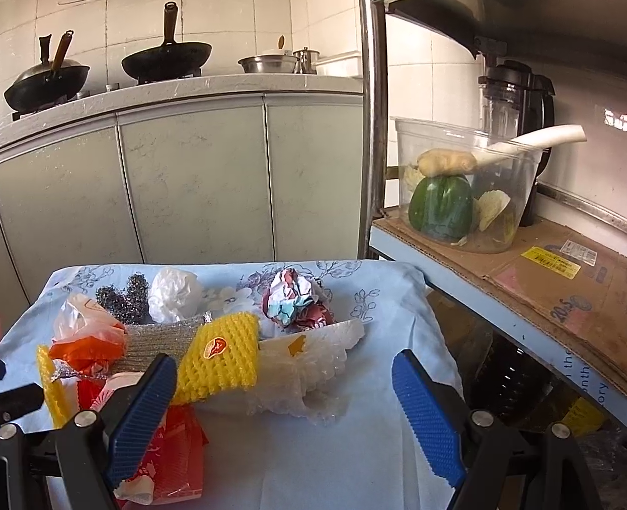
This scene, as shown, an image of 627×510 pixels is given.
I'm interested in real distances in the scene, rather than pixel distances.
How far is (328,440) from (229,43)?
145.2 centimetres

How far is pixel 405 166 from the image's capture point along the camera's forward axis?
42.9 cm

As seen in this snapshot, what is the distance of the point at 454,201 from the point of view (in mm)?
361

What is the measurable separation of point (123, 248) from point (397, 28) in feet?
3.347

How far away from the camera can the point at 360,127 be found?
3.121 feet

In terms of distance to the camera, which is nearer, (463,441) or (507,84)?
(463,441)

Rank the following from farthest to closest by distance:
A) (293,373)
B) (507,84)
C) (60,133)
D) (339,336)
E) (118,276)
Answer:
(60,133) → (507,84) → (118,276) → (339,336) → (293,373)

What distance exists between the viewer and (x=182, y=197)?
765 millimetres

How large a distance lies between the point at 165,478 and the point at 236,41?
4.874 feet

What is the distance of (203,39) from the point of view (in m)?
1.039

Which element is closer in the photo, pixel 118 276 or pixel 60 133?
pixel 118 276

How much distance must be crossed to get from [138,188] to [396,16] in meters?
0.696

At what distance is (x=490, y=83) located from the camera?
1.421ft

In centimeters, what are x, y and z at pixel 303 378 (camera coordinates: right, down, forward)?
(-0.6, 9.0, 21.4)

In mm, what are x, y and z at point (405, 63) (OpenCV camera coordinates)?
(282, -561, 760)

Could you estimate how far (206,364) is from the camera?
17.6cm

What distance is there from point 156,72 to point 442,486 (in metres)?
1.111

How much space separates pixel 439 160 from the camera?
1.157ft

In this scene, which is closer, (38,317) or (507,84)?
(38,317)

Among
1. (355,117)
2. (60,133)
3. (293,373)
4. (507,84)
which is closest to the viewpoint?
(293,373)

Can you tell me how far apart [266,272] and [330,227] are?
0.699 meters

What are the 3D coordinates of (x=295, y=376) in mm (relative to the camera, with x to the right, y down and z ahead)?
(-12, 86, 208)

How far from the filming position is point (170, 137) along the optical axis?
68.5 cm
